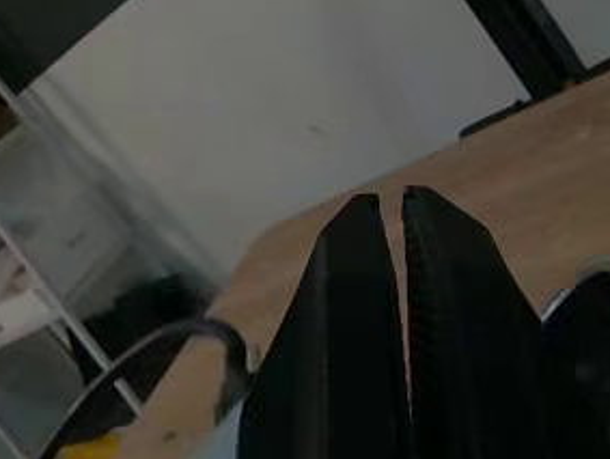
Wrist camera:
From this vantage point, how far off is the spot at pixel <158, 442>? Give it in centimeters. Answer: 67.1 cm
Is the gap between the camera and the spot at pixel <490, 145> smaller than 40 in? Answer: yes
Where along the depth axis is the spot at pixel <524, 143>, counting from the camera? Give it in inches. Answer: 25.8 in
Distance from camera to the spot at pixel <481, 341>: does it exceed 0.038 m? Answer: yes
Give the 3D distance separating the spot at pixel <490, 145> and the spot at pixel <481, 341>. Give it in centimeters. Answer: 63.1 cm
